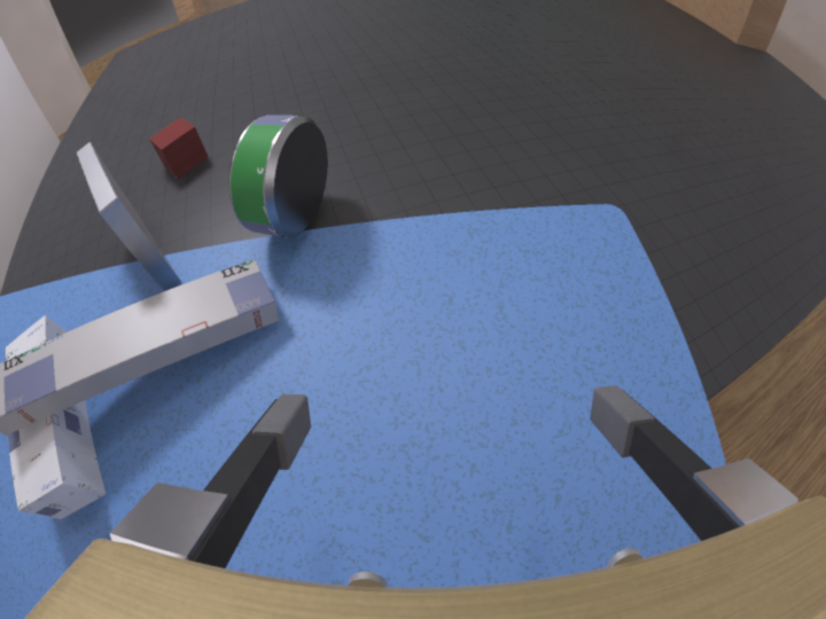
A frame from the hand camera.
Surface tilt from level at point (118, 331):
14°
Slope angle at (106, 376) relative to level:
89°
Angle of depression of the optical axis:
60°
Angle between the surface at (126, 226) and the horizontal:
90°
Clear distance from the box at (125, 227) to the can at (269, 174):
6 centimeters
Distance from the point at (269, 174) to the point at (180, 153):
19 centimeters
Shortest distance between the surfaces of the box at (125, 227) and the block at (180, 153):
5 centimeters
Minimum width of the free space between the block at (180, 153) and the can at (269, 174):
12 centimeters
